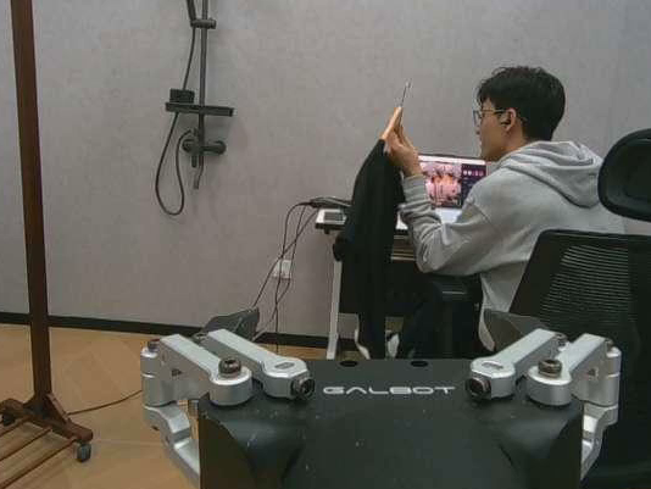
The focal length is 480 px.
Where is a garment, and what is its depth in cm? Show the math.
Position in the image: (540, 187)
Edge pixels: (437, 272), (585, 146)
Size in the image = √((585 - 437)² + (272 - 146)²) = 194 px
True size ≈ 47.8 cm
Depth = focal length × true size / size in the image = 480 × 47.8 / 194 = 118.3 cm
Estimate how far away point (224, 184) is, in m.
2.251
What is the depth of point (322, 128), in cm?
220.2
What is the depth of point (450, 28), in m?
2.119
